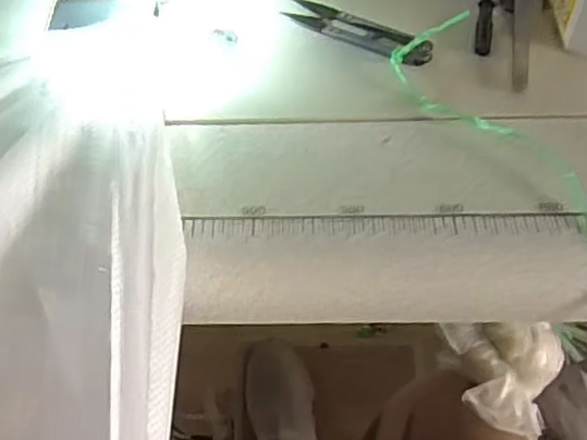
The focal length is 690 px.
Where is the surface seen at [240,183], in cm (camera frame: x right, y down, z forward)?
(-2.8, -1.9, 36.1)

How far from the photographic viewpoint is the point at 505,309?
0.346 metres

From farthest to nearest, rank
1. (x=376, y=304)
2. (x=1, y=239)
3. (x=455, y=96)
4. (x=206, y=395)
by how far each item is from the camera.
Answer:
(x=206, y=395) → (x=455, y=96) → (x=376, y=304) → (x=1, y=239)

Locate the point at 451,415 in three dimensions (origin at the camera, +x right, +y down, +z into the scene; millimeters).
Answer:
(111, 137, 493)

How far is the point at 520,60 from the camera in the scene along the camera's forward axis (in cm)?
41.1

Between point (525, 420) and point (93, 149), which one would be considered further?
point (525, 420)

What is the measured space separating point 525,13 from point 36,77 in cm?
29.6

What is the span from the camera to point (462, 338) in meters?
0.513

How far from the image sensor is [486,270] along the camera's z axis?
342 mm

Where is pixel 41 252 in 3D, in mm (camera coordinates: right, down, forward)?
(-114, 15, 310)

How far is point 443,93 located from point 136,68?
17.8cm

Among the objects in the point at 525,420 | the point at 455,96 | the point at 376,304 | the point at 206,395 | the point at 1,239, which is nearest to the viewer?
the point at 1,239

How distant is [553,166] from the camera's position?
0.372 meters

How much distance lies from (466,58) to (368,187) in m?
0.118

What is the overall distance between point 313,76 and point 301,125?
0.037 m

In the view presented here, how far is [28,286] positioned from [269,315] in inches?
4.55

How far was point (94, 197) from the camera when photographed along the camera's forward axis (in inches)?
13.19

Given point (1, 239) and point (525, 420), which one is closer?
point (1, 239)

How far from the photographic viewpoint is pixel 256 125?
389mm

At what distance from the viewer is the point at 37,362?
284mm

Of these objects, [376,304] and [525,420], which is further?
[525,420]

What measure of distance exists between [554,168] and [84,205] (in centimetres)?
24.4

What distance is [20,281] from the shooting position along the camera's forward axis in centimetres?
30.0
